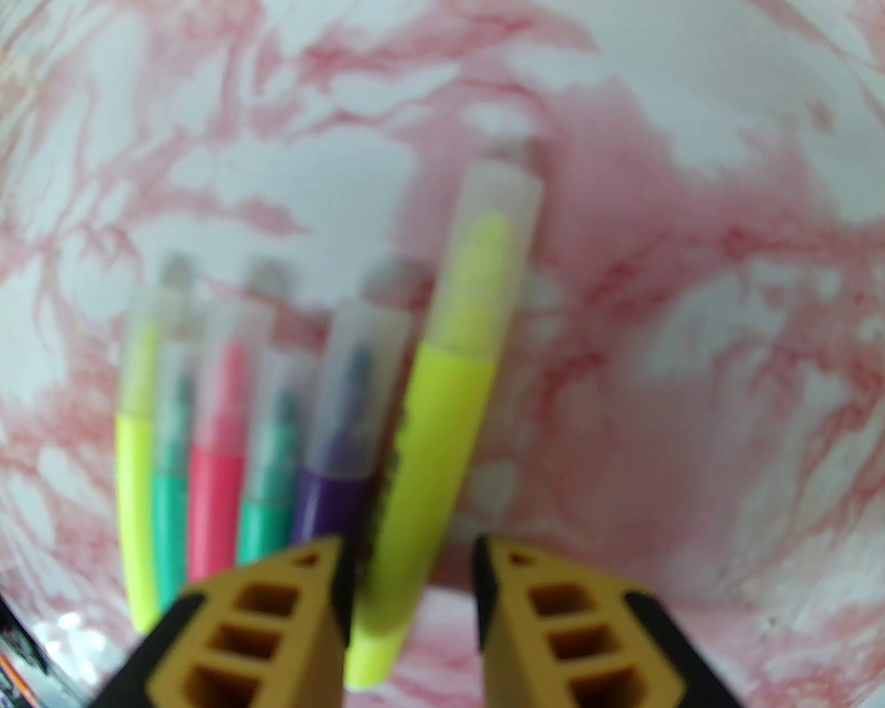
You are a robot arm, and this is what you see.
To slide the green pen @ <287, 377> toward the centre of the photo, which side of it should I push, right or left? left
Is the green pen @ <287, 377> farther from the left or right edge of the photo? right
